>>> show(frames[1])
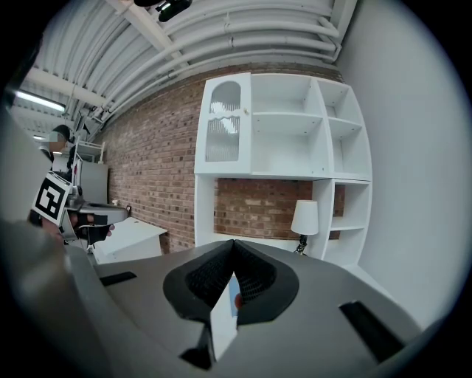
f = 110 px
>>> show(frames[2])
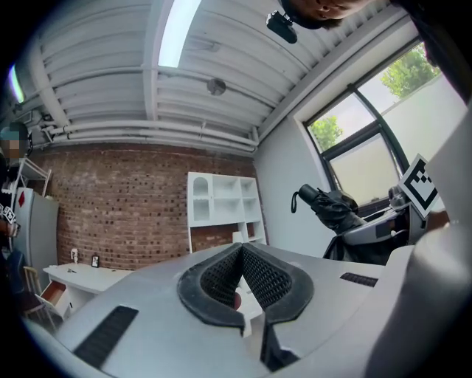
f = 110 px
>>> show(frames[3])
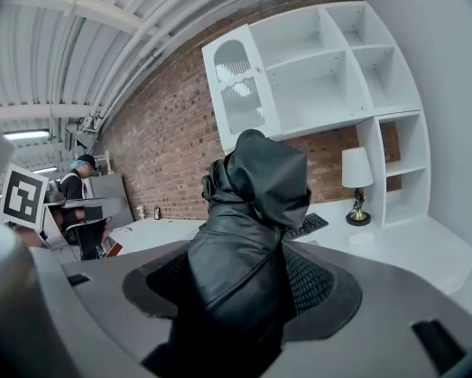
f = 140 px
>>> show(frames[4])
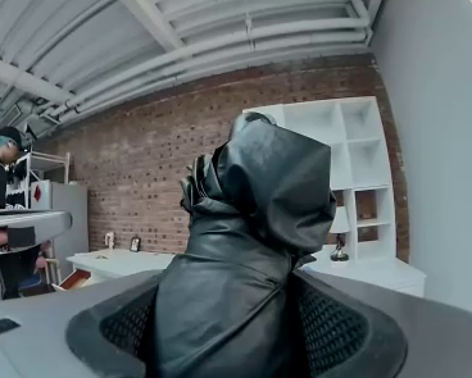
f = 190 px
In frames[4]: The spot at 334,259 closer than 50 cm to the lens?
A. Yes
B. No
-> B.
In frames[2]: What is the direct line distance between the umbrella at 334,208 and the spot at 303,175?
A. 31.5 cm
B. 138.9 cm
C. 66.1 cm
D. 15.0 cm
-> B.
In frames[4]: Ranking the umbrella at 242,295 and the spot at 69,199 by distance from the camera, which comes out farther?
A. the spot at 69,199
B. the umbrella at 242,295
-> A.
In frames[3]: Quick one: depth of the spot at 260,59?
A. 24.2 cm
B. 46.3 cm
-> B.
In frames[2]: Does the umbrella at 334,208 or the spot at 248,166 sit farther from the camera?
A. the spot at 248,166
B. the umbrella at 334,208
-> A.
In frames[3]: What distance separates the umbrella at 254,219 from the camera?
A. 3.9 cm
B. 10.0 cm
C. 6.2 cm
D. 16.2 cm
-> B.
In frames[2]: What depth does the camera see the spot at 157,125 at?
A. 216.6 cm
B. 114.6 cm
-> B.
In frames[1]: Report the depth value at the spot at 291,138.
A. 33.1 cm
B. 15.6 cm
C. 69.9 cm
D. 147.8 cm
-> C.
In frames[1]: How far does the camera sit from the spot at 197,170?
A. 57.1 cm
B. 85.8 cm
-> A.
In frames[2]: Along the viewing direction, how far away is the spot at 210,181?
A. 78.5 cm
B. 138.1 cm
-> B.
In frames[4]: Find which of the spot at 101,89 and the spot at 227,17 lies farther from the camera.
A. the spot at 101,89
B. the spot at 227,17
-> A.
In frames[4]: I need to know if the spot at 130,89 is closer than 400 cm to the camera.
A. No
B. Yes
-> B.
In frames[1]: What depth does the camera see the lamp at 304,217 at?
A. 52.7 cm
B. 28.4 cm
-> A.
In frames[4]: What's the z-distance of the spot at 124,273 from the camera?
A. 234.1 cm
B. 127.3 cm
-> B.
